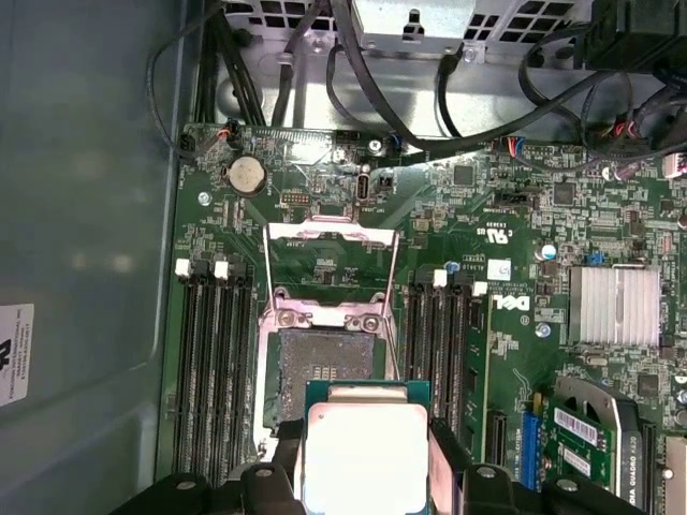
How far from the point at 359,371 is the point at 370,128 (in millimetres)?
142

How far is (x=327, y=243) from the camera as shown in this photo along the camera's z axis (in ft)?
0.789

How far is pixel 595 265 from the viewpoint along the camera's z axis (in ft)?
0.782

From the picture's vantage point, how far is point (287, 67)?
0.855ft

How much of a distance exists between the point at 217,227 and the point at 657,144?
0.838 ft

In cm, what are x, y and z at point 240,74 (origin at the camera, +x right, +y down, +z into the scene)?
(-6.0, -11.2, 25.3)

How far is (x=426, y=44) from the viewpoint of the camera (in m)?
0.169

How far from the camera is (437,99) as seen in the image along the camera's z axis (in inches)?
10.19

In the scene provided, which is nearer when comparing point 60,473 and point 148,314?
point 60,473

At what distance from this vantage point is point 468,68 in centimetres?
26.0

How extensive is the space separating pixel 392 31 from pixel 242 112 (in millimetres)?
120

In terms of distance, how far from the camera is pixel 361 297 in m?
0.239

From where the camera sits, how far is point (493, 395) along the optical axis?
0.237m

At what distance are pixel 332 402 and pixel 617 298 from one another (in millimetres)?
176

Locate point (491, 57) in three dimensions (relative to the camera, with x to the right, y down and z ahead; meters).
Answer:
(0.092, -0.126, 0.260)

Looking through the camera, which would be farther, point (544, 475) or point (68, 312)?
point (544, 475)

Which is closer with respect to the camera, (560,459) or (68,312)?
(68,312)

